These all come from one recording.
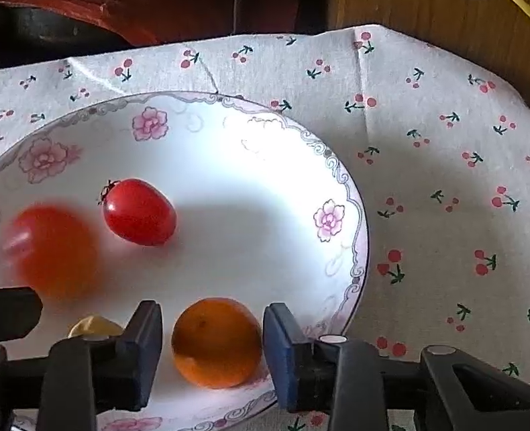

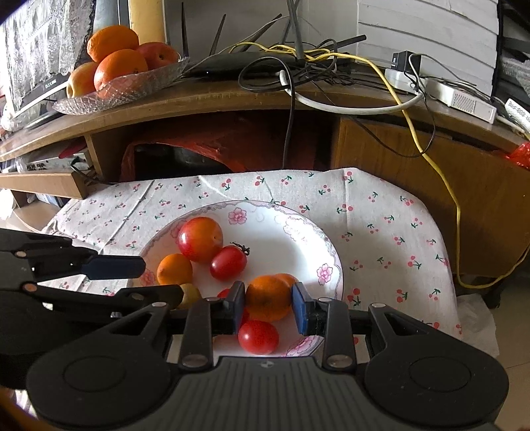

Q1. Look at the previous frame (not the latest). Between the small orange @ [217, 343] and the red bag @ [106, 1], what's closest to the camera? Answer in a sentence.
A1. Of the small orange @ [217, 343] and the red bag @ [106, 1], the one in front from the camera's view is the small orange.

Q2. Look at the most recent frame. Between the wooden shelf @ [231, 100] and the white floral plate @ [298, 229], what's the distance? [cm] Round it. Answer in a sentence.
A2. The distance from the wooden shelf @ [231, 100] to the white floral plate @ [298, 229] is 17 cm.

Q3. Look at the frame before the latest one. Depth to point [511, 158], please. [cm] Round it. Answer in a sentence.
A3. The estimated depth of point [511, 158] from the camera is 26 cm.

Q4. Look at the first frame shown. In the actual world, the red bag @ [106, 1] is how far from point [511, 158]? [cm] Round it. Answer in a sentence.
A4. The estimated distance from point [511, 158] to the red bag @ [106, 1] is 30 cm.

